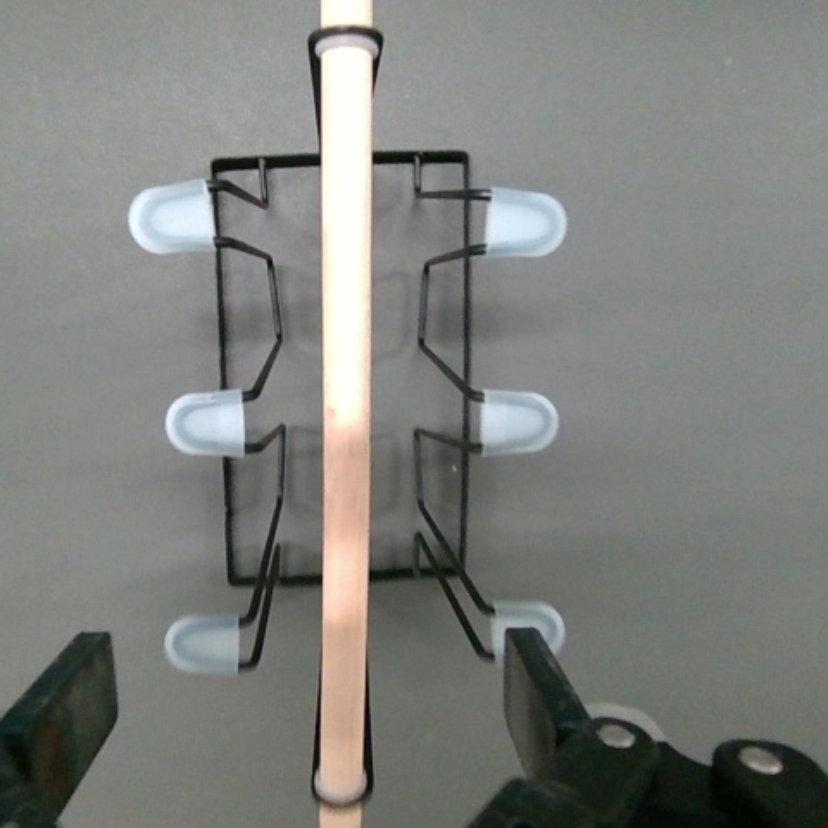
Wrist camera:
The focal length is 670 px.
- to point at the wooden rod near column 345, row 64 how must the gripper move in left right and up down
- 0.3 inches to the right; 5.9 inches up.
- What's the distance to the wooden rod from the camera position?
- 6.5 inches.
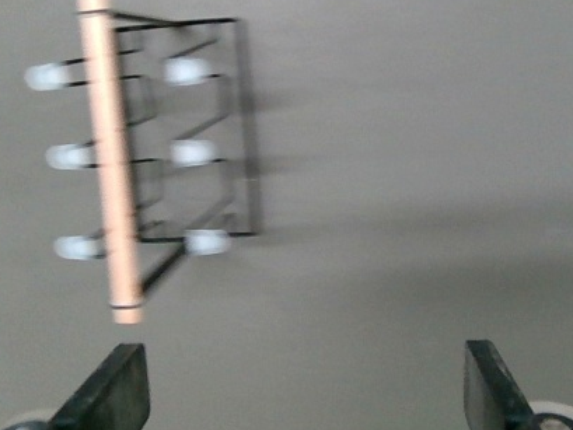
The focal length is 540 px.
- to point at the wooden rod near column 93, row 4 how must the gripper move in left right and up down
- 6.5 inches to the left; 6.3 inches up.
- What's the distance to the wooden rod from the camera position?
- 15.0 inches.
